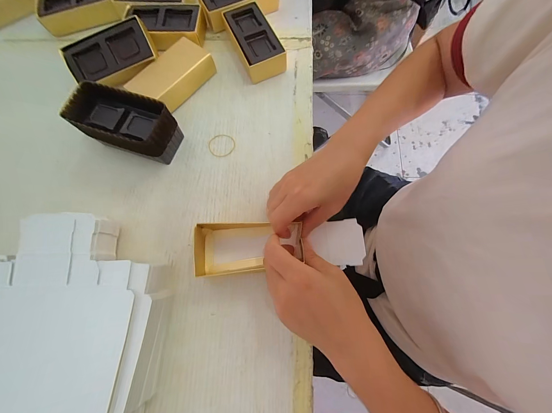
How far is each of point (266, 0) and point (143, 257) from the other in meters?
0.410

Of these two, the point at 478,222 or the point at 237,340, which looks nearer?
the point at 478,222

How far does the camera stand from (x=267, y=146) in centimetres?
32.0

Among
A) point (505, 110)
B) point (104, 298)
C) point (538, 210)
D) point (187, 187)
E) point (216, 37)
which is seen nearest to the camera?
point (538, 210)

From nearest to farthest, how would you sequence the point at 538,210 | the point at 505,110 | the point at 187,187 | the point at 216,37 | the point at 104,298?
the point at 538,210 → the point at 505,110 → the point at 104,298 → the point at 187,187 → the point at 216,37

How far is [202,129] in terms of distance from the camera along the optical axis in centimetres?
33.0

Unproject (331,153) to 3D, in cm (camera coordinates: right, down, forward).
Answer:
(5.5, -5.2, 23.7)

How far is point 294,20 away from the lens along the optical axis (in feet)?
1.250

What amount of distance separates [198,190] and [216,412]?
23.8 centimetres

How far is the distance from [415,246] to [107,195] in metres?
0.380

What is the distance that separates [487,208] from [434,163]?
1052 mm

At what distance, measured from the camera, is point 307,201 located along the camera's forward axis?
0.730ft

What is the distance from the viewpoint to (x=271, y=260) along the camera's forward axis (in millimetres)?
214

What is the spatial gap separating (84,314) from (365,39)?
767 mm

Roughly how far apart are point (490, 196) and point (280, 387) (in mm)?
253

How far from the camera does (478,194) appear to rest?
0.621 feet

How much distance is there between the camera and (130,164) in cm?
31.7

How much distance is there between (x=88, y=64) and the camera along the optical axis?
1.071 ft

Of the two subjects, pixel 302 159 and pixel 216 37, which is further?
pixel 216 37

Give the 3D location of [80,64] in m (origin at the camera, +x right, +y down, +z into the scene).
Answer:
(-0.267, -0.194, 0.325)

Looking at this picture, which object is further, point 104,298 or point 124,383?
point 104,298

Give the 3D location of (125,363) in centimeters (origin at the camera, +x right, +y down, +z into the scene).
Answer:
(-13.1, 13.7, 20.8)

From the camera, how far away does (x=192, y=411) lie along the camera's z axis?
0.237 m
